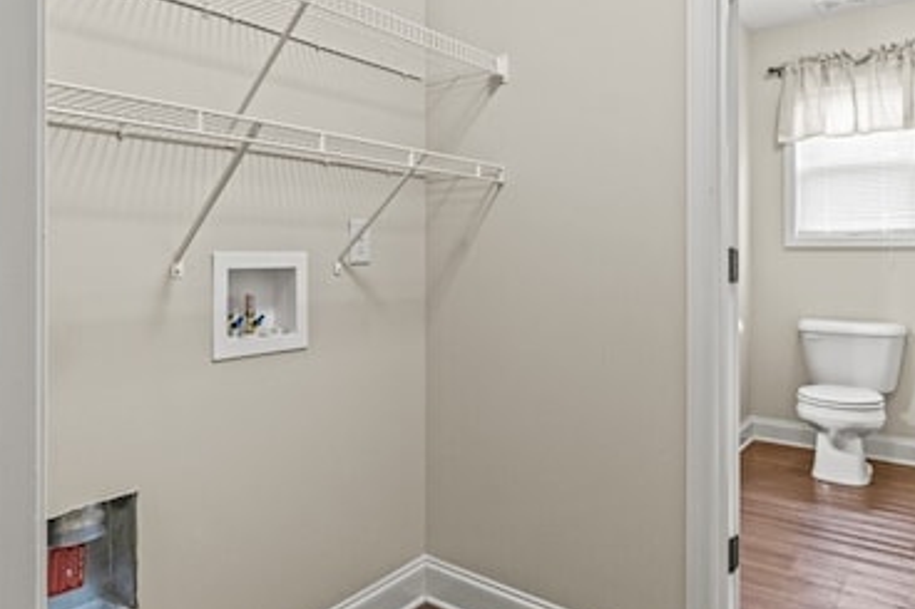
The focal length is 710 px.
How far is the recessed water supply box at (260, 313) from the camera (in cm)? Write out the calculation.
Edges: (260, 251), (260, 356)
Physical span ≈ 27.4 cm
Span in pixels = 356 - 251 = 105 px
Distance from the camera = focal length · physical span / span in pixels = 710 · 27.4 / 105 = 185.3 cm
